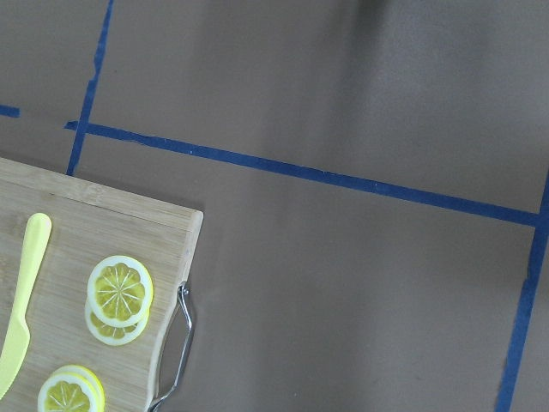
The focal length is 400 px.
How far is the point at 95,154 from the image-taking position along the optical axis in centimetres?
37.0

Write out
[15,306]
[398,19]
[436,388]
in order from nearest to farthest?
[436,388] → [398,19] → [15,306]

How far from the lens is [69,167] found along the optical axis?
1.228 feet

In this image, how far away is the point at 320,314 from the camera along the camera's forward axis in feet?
1.063

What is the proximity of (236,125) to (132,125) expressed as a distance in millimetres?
99

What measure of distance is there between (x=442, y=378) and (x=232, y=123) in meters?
0.267

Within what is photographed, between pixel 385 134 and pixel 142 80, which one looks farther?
pixel 142 80

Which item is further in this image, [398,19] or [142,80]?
[142,80]

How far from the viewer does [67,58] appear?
15.07 inches

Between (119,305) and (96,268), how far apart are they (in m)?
0.038

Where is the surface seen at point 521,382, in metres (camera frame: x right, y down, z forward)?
(0.183, 0.132, 0.294)

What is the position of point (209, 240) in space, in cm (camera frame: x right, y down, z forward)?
(-5.7, 3.1, 34.5)

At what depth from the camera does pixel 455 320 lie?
305 millimetres

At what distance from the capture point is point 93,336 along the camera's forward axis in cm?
34.0

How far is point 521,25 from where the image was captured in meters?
0.309

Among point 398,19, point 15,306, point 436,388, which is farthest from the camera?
point 15,306

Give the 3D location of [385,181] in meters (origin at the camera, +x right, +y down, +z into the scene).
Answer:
(0.089, -0.019, 0.321)

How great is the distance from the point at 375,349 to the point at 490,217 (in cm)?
13.6

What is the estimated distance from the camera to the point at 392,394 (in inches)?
12.21

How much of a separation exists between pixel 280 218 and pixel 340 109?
10.4cm

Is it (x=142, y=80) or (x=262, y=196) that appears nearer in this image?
(x=262, y=196)

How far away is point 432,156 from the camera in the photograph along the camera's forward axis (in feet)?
1.033

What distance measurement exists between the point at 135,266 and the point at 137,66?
18.4 centimetres
